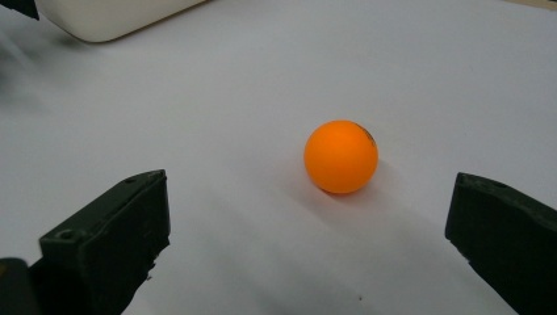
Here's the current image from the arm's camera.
How far back from the lens is the ball? 144 mm
Confirm or deny: the ball is wider than 70 mm. no
